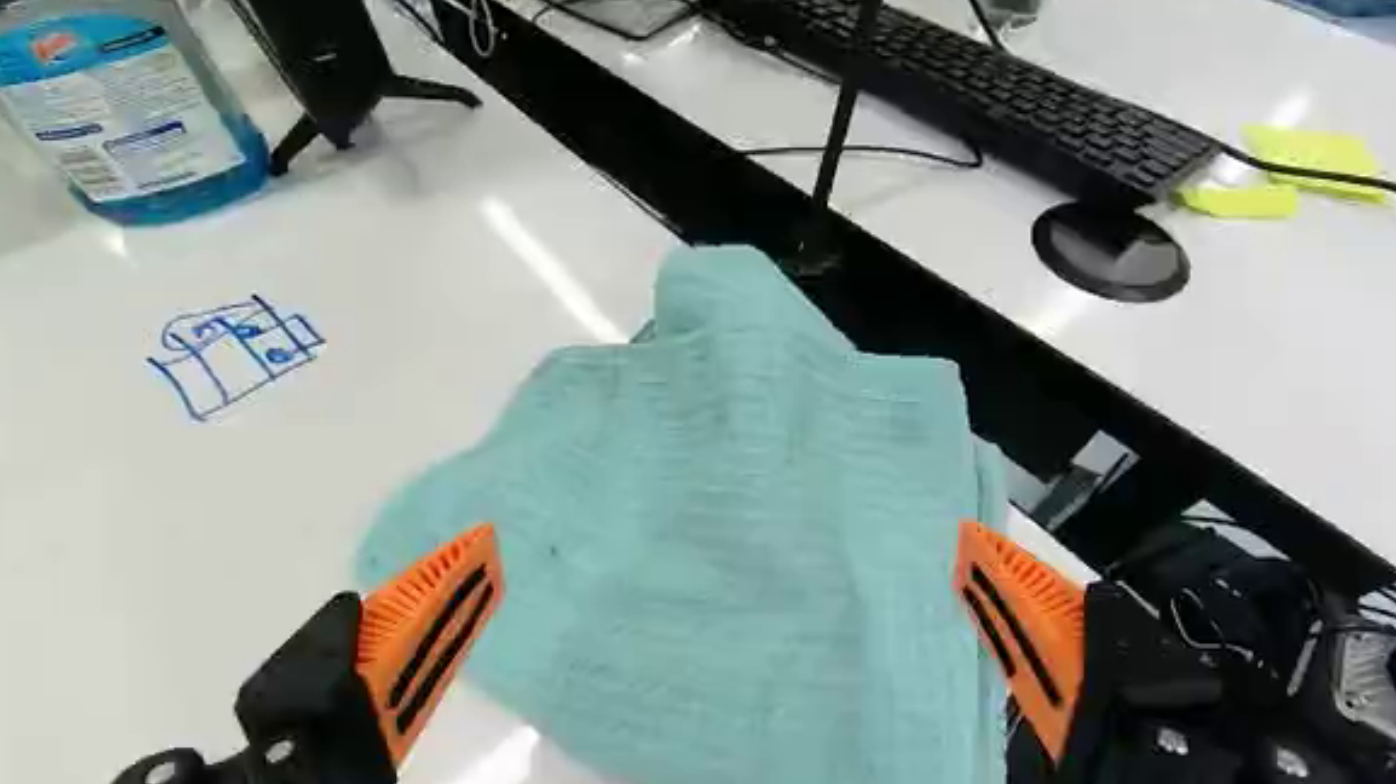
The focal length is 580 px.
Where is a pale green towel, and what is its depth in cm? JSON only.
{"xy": [707, 557], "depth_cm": 21.4}
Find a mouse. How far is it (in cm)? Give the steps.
Pixel: (1111, 252)
Opposite edges: (1032, 237), (1189, 268)
Size in the image = √((1189 − 1032)² + (268 − 237)²) = 160 px
True size ≈ 9.2 cm
Depth = focal length × true size ÷ size in the image = 580 × 9.2 ÷ 160 = 33.4 cm
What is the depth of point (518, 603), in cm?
22.0
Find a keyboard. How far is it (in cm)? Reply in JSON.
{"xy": [976, 78], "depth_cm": 41.4}
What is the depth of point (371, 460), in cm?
26.8
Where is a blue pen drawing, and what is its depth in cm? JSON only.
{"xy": [238, 352], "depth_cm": 30.8}
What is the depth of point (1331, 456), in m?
0.270
